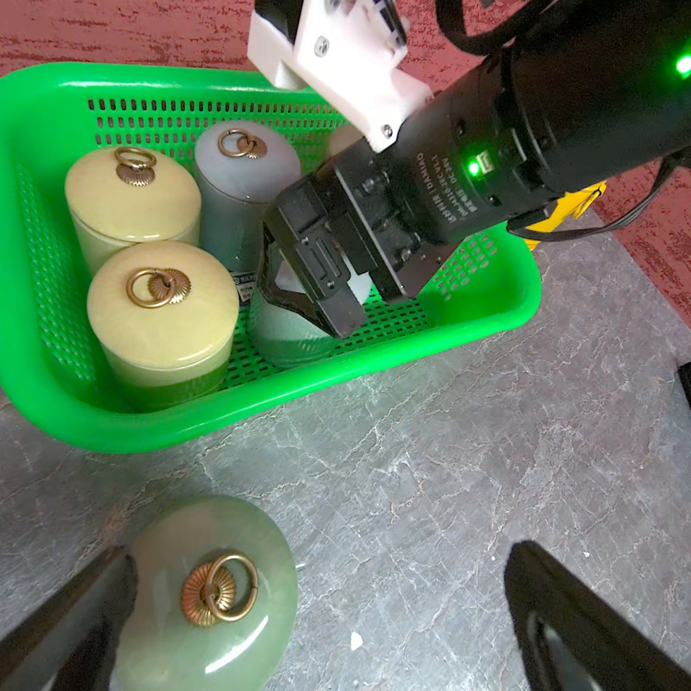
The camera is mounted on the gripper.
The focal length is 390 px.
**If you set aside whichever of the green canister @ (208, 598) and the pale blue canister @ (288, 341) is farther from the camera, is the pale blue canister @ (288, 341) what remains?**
No

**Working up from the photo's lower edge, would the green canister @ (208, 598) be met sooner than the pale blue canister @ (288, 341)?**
Yes

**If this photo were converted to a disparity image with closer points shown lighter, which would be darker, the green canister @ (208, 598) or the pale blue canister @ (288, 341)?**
The pale blue canister

